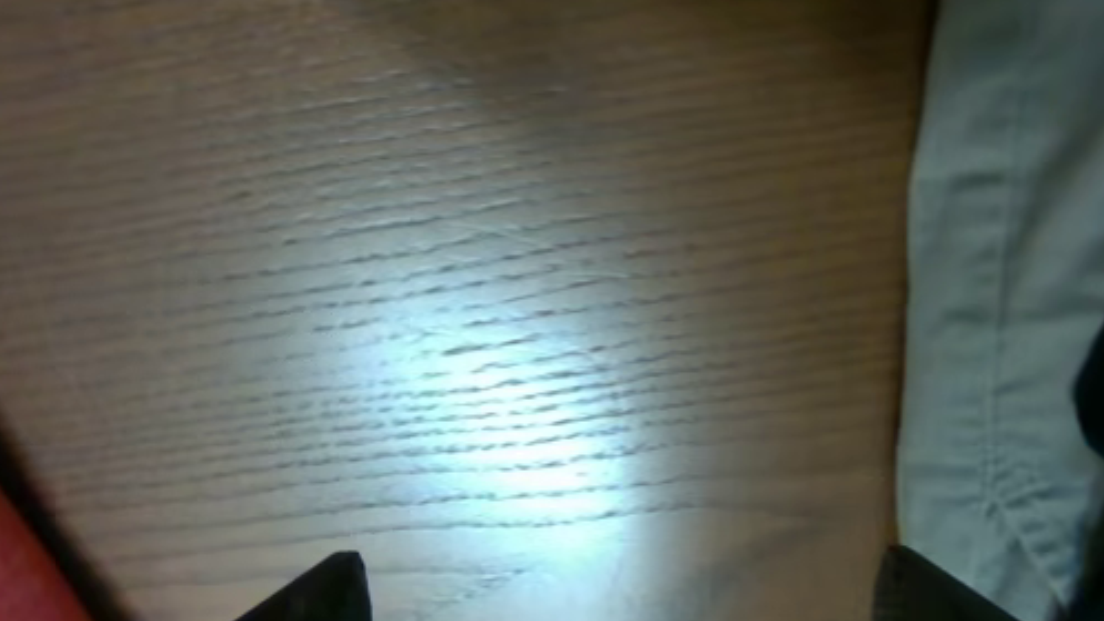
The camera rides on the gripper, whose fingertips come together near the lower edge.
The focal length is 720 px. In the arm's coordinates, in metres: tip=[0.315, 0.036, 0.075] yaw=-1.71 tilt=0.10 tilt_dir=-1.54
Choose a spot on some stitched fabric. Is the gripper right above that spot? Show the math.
Stitched fabric: pixel (1078, 34)
Spot straight below the gripper: (580, 341)
Offset right in the picture ≈ 0.101 m
Offset up in the picture ≈ 0.070 m
Picture right, in the arm's axes = (cos(yaw), sin(yaw)) = (cos(-1.71), sin(-1.71)) = (-0.139, -0.990)
Picture up, in the arm's axes = (-sin(yaw), cos(yaw)) = (0.990, -0.139)
Move = offset right · picture right + offset up · picture up = 0.101 · (-0.139, -0.990) + 0.070 · (0.990, -0.139) = (0.055, -0.110) m
Target = tip + move = (0.315, 0.036) + (0.055, -0.110) = (0.370, -0.074) m
Length of the move = √(0.055² + (-0.110)²) = 0.123 m
Lined up (within 0.02 m)? 0.123 ≥ 0.02, so no
